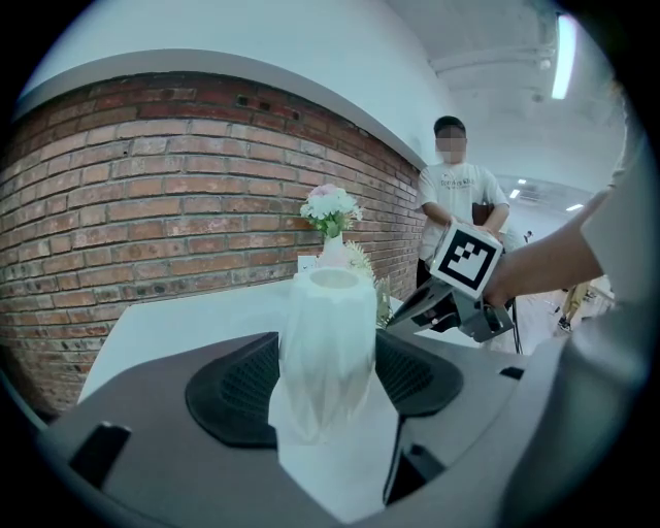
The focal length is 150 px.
> whats closer to the camera the spot at [196, 324] or the spot at [471, 287]
Tell me briefly.
the spot at [471, 287]
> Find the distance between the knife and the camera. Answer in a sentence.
This photo doesn't show any knife.
> Find a white faceted vase. Give the pixel, then the depth in cm.
[328, 347], 8 cm
> What is the distance between the spot at [199, 176] and the spot at [216, 233], measured point to point? Tell me briefly.
About 17 cm.
